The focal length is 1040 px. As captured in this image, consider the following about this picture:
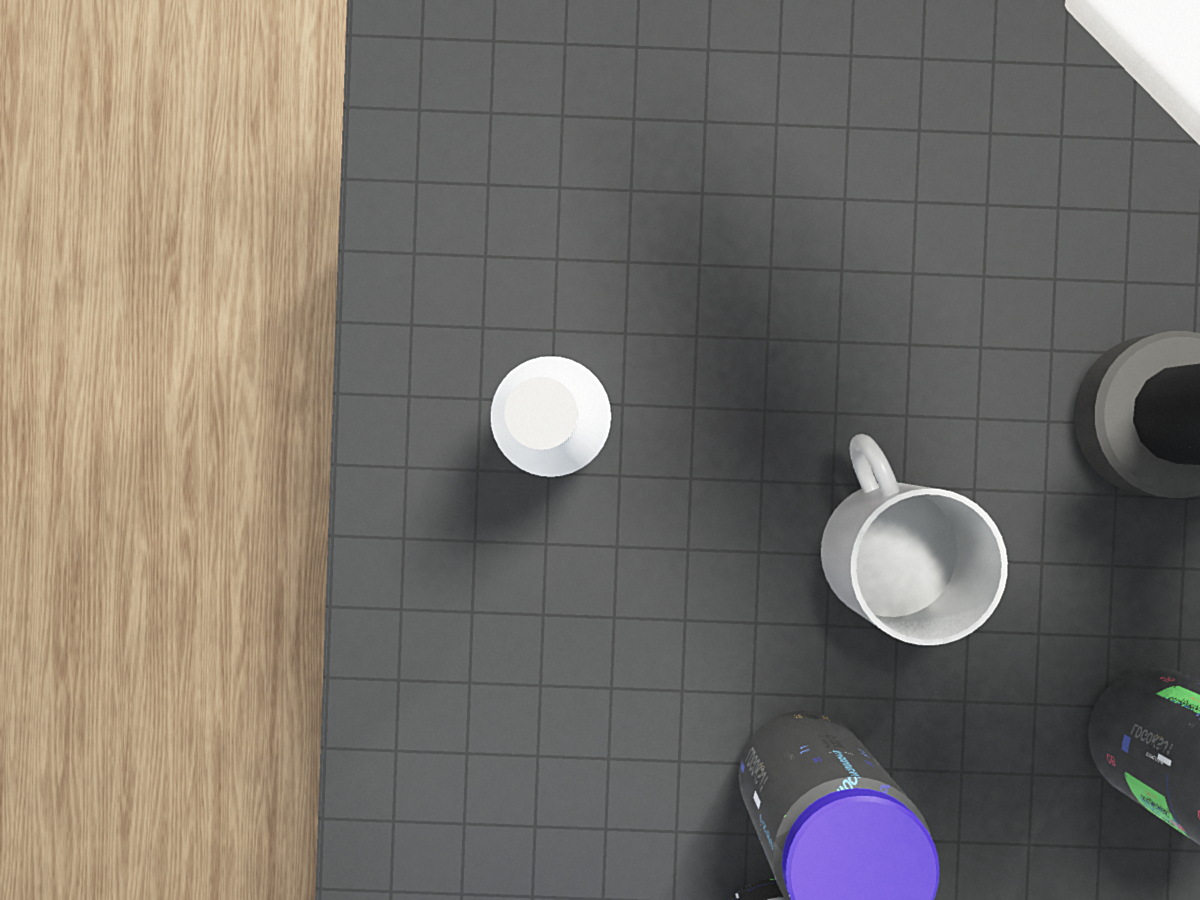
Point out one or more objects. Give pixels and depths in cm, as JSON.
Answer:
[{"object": "jar", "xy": [833, 815], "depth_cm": 50.9}]

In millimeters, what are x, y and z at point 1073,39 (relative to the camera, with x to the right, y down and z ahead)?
(299, -259, 656)

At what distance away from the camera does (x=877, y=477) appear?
0.594 meters

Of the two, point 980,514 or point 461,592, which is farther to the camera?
point 461,592

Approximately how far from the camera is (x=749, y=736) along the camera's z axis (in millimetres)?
662

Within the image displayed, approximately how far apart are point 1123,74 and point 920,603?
0.358m

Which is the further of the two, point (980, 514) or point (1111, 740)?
point (1111, 740)

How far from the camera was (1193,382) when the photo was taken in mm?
571

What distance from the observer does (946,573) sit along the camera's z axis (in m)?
0.657

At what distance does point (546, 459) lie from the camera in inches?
19.48

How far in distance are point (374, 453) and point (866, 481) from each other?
0.308 metres

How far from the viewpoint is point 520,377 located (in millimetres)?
501

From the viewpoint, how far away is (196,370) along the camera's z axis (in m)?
1.516

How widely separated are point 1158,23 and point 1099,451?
1.397 ft

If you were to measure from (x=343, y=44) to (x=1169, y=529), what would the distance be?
1.293 metres

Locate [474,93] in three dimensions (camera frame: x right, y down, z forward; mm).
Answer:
(-79, -225, 654)

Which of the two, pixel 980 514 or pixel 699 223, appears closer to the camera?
pixel 980 514

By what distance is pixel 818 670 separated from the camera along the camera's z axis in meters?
0.661
